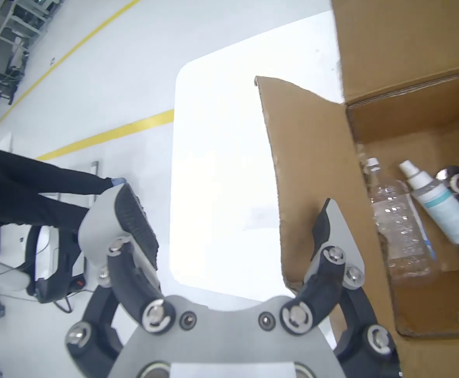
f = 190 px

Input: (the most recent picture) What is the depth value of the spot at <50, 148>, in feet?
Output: 7.2
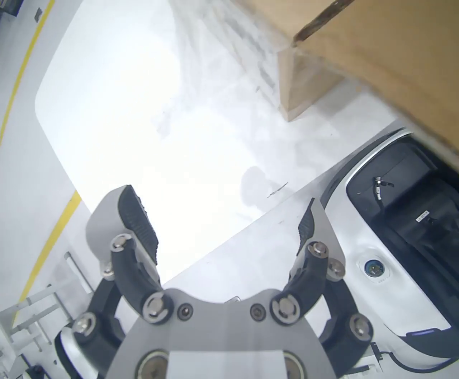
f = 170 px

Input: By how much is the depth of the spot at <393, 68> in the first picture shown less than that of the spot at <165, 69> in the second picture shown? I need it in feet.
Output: 0.4
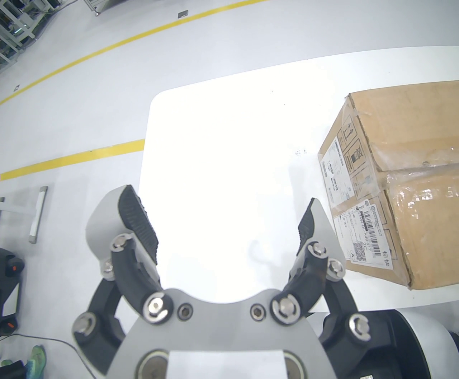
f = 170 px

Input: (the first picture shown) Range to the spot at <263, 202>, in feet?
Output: 1.2
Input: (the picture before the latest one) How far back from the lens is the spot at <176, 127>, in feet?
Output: 0.9
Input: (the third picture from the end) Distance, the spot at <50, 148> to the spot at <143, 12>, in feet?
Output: 6.3
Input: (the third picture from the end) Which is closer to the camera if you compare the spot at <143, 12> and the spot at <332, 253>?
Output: spot at <332, 253>
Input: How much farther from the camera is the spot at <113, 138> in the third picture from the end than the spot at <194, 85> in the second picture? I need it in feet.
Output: 4.4
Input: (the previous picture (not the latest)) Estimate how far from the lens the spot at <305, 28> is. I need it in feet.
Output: 0.3
